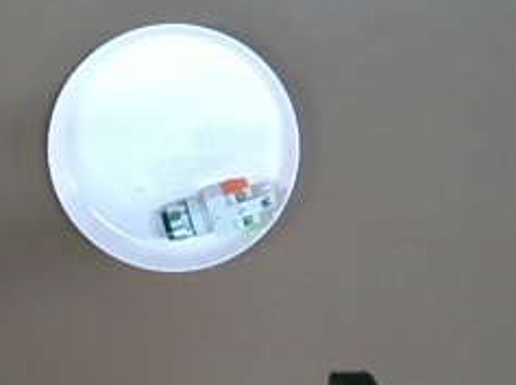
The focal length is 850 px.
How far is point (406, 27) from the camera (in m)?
0.623
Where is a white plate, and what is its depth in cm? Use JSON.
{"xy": [170, 112], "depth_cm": 62.9}
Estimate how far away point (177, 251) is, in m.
0.630
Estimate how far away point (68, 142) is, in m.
0.629
